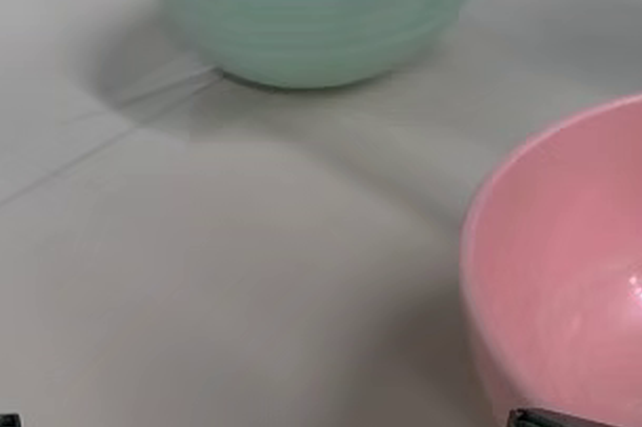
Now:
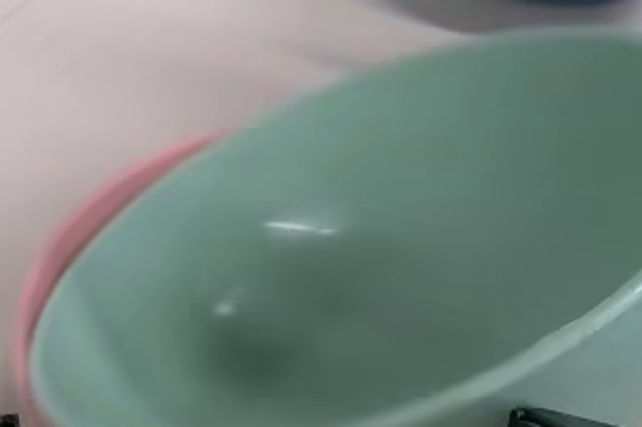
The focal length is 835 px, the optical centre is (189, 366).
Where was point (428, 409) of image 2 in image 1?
moved
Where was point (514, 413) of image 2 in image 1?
on the gripper
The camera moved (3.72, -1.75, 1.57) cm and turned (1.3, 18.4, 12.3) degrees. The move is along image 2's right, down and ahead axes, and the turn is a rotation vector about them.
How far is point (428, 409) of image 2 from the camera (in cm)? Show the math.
In image 1: it moved, so can't triangulate
Depth: about 9.9 cm
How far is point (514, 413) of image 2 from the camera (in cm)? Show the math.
In image 1: it moves with the camera, so can't triangulate
Depth: about 9.7 cm
